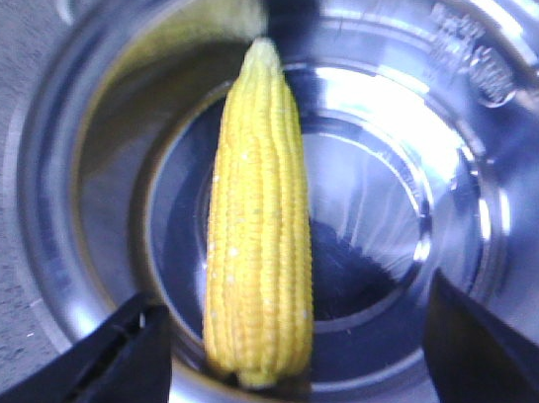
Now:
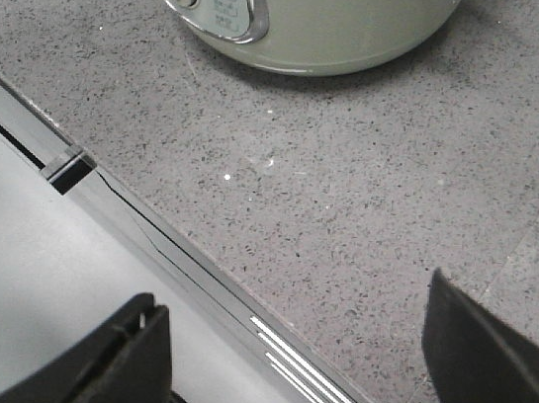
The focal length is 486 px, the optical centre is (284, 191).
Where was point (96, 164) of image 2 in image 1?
out of view
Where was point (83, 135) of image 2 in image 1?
out of view
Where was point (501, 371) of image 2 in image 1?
on the gripper
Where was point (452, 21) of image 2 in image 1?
hidden
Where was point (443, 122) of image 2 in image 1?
out of view
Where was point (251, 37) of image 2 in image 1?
out of view
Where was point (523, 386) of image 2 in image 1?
on the gripper
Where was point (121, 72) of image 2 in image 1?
hidden
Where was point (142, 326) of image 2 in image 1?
on the gripper
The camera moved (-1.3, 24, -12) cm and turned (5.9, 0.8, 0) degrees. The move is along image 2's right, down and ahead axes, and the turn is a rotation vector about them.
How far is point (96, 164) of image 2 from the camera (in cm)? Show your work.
In image 1: out of view, so can't triangulate
Depth ≈ 35.6 cm
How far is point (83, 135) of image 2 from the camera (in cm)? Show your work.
In image 1: out of view, so can't triangulate
Depth ≈ 35.8 cm
